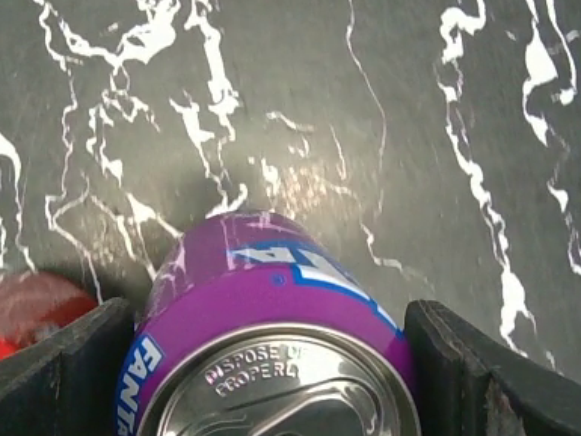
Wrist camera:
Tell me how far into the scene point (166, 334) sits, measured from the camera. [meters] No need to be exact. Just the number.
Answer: 0.11
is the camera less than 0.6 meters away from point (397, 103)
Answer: yes
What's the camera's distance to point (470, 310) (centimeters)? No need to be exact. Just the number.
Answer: 27
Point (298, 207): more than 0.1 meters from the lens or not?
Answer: yes
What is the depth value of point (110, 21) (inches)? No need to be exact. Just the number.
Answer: 10
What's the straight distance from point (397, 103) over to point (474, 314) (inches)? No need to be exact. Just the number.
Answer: 4
